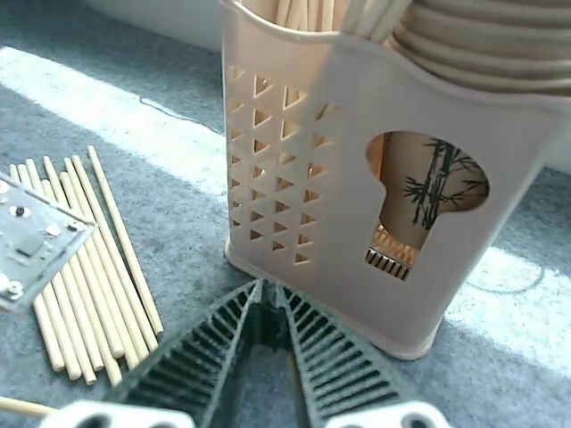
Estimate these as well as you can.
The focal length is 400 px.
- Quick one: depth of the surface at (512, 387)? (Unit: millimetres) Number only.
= 219
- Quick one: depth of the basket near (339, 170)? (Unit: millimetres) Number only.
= 177
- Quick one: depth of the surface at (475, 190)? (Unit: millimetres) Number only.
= 152
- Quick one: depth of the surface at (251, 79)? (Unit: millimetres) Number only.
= 174
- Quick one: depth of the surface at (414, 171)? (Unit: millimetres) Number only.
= 161
